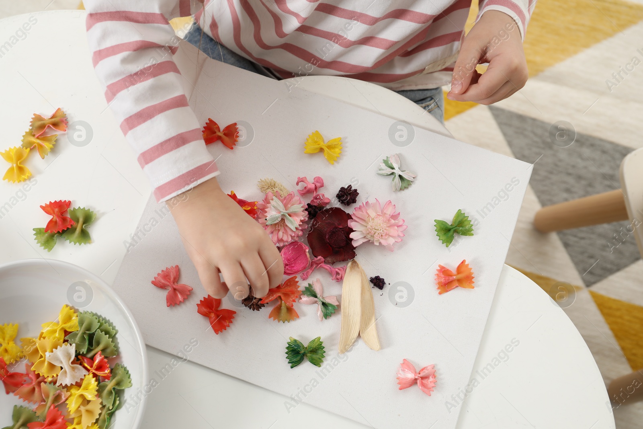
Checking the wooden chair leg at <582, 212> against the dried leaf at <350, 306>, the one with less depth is the dried leaf.
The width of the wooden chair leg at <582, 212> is 4 cm.
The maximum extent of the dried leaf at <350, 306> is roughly 8 cm.
